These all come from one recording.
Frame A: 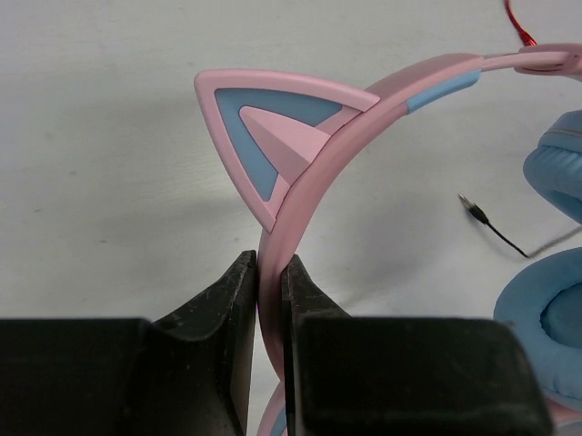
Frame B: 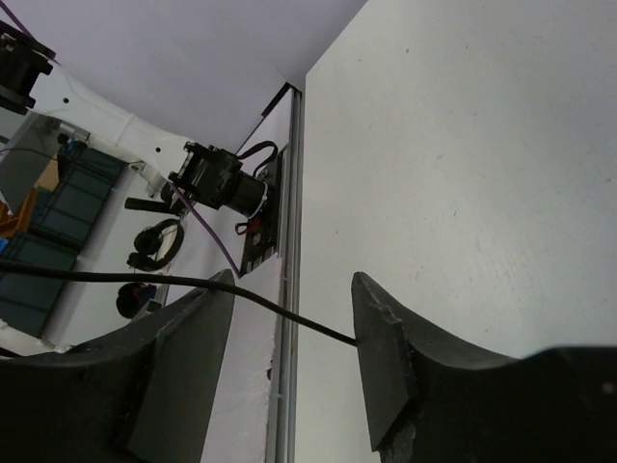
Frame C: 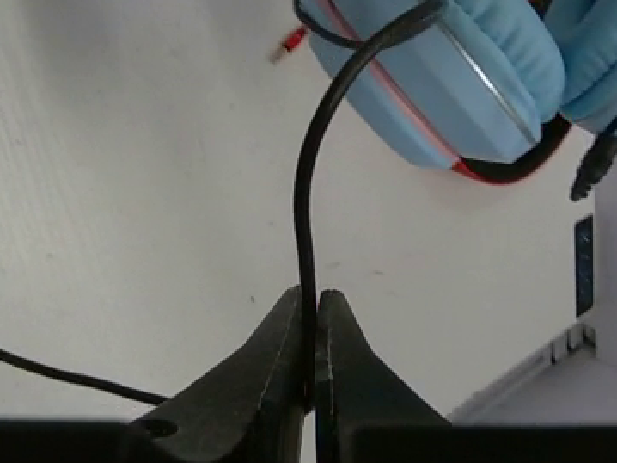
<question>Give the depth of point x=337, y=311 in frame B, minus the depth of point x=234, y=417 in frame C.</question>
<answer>28.4 cm.</answer>
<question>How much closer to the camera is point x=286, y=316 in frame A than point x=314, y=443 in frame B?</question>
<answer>22.5 cm.</answer>
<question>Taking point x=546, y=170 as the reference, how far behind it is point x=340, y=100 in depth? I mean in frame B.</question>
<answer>31.2 cm.</answer>
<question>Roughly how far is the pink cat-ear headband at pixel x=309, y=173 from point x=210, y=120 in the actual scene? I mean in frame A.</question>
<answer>3.5 cm.</answer>
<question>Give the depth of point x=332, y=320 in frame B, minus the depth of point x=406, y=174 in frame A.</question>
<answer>5.1 cm.</answer>
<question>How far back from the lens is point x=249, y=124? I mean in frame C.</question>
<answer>42.4 cm.</answer>
